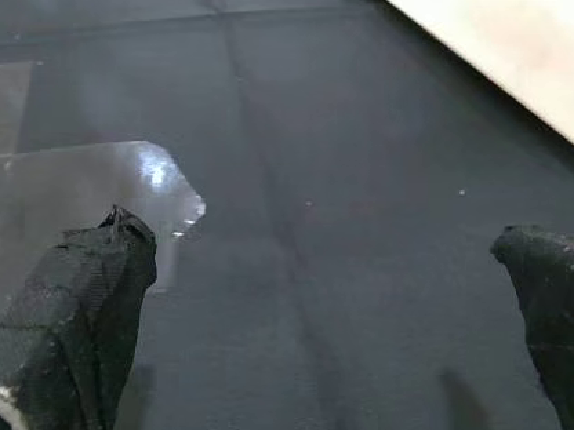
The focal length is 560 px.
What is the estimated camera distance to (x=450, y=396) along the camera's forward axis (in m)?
0.150

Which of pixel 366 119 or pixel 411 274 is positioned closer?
pixel 411 274

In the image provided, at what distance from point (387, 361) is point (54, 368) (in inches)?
4.17

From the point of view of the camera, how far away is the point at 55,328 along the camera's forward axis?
67 mm

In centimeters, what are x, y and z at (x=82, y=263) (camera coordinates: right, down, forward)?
(-2.8, 0.7, 7.9)

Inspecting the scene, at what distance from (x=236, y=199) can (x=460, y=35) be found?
0.113m

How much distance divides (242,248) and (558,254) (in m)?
0.104

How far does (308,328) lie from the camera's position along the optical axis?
15.9 centimetres

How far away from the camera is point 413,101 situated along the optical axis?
8.45 inches

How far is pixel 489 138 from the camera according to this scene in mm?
205

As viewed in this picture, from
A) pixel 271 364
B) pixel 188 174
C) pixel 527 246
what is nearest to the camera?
pixel 527 246

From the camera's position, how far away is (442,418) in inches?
5.77

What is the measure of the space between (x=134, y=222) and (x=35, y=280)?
2.4cm

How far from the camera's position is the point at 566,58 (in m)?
0.184

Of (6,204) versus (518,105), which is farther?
(518,105)

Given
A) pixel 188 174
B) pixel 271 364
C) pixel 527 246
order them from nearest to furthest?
pixel 527 246 → pixel 271 364 → pixel 188 174

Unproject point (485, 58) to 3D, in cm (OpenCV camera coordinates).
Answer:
(7.6, -6.0, 21.0)

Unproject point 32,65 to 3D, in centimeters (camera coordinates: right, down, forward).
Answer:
(-10.2, -6.0, 22.1)

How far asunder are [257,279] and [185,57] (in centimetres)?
10.8

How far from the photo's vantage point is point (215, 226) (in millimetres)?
177

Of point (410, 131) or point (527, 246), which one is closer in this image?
point (527, 246)

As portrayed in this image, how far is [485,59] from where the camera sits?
0.210 metres

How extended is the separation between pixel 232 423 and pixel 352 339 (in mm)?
39
